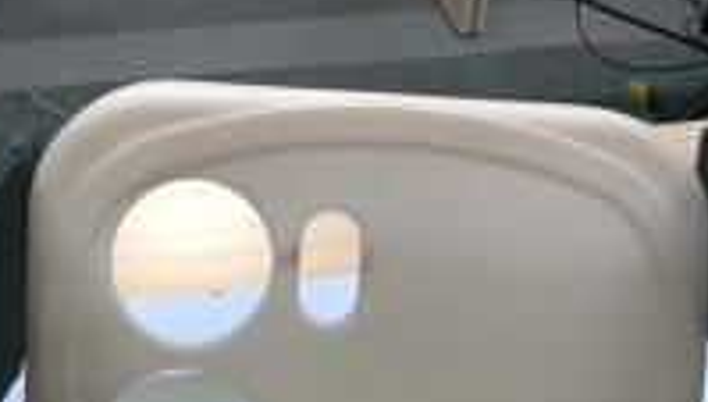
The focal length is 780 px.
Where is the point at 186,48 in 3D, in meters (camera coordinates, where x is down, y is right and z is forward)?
(-0.340, -0.373, 1.673)

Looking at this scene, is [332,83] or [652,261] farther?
[332,83]

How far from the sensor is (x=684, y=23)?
5.992 feet

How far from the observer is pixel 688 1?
1.89 meters

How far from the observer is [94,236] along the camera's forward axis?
8.7 cm

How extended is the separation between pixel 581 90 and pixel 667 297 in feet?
5.25

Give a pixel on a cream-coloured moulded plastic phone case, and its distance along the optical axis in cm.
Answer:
(368, 329), 9.2 cm

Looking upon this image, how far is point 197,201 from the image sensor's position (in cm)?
41.8

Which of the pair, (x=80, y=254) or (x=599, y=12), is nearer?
(x=80, y=254)

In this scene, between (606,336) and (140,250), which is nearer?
(606,336)

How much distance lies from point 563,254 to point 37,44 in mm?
1767

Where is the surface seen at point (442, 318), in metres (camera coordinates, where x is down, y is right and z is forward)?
(0.013, 0.010, 0.092)

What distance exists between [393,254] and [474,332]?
0.52 inches

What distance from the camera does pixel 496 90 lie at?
1.59 metres

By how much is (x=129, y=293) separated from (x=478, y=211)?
0.976ft

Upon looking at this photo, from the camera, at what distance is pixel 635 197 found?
9.1 centimetres

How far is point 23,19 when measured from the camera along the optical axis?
1731mm

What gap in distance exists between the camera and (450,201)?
9.0cm
